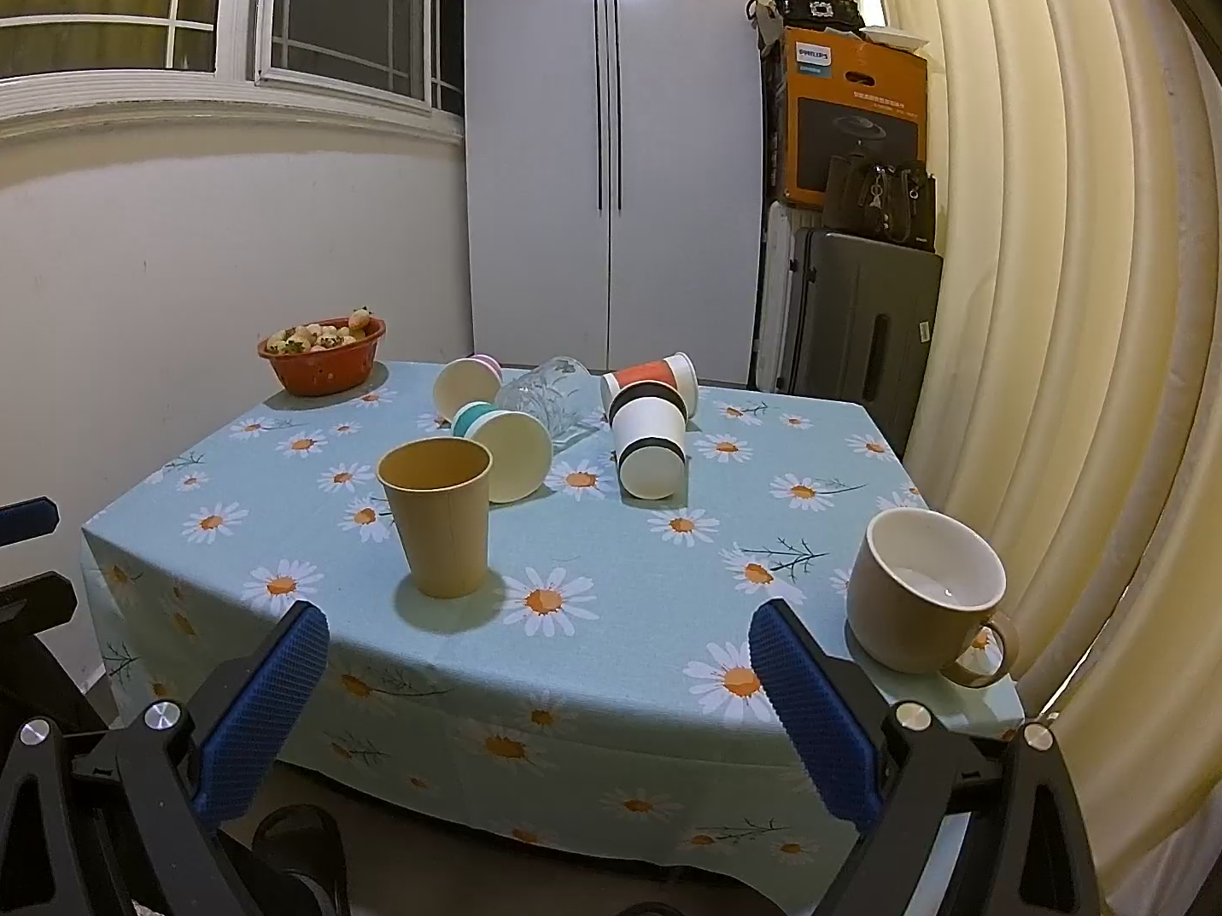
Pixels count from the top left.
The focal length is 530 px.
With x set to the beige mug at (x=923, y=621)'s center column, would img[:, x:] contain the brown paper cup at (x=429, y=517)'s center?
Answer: No.
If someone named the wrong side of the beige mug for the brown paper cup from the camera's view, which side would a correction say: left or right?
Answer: Left.
